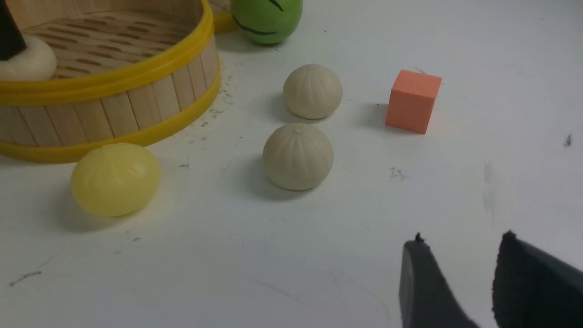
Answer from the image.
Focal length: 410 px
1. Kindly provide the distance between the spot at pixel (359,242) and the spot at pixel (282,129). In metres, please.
0.092 m.
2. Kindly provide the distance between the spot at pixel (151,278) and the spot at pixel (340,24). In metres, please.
0.374 m.
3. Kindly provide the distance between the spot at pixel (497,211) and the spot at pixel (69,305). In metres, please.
0.268 m.
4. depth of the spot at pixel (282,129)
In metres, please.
0.286 m.
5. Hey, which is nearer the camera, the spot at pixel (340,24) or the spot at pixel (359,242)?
The spot at pixel (359,242).
